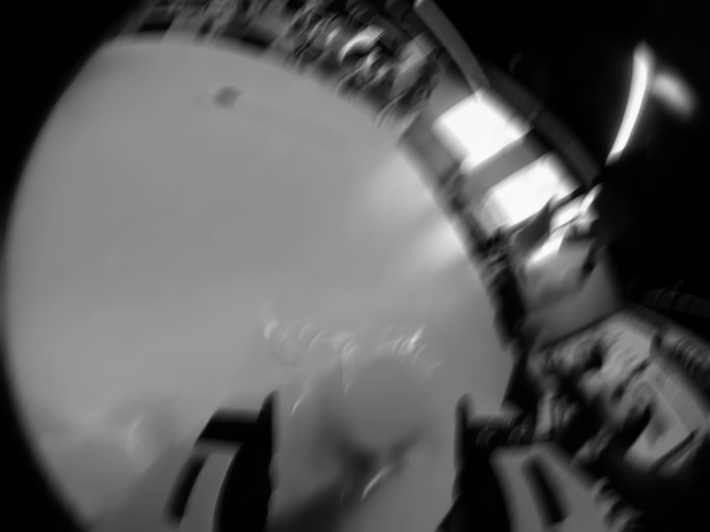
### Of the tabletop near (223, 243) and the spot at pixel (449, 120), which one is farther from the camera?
spot at pixel (449, 120)

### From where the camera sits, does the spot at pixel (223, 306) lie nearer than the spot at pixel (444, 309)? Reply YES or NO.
YES

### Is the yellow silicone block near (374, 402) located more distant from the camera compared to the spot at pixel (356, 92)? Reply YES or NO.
NO

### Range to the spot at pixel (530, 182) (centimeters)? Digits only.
307.4

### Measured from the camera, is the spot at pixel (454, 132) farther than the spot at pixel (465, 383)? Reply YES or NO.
YES

